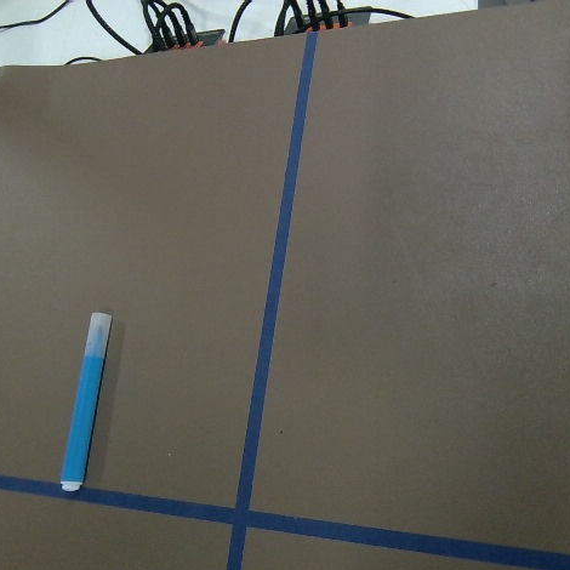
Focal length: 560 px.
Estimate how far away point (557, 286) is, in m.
0.363
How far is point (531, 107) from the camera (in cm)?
41.0
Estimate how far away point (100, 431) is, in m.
0.424
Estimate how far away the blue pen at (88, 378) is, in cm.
41.4
